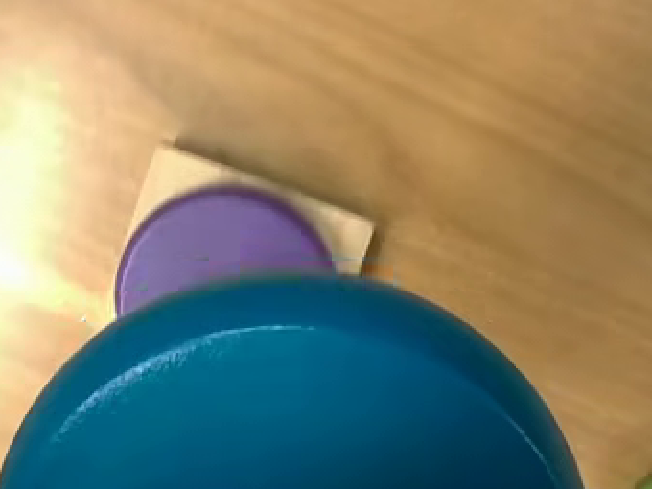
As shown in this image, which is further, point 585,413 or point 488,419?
point 585,413

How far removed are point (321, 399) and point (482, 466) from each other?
0.017 meters

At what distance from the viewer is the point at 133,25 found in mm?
273

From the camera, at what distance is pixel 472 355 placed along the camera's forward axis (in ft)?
0.240

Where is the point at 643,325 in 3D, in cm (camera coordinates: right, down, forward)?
(12.6, 3.2, 30.1)

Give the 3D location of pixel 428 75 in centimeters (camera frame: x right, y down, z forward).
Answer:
(3.8, -6.3, 28.1)

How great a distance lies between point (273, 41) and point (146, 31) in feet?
0.153

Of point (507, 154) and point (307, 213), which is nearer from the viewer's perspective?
point (307, 213)

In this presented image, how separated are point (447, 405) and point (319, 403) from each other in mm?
12

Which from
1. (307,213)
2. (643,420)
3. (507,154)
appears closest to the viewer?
(307,213)

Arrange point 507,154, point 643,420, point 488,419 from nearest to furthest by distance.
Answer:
point 488,419 → point 507,154 → point 643,420

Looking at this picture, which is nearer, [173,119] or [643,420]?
[173,119]

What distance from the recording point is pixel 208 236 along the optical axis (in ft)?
0.809

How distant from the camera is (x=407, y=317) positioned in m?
0.073

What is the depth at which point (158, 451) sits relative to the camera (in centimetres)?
6.9

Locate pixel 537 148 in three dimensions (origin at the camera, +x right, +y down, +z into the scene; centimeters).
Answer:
(8.0, -3.6, 28.7)

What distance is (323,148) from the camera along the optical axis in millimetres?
283

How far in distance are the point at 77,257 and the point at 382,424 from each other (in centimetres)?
24.0

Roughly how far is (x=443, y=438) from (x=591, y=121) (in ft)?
0.796

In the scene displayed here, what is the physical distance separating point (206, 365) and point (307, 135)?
0.221 meters

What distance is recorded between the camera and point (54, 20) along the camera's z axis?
0.890 feet

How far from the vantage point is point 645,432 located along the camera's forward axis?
308 mm

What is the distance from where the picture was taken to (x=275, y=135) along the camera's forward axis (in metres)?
0.282
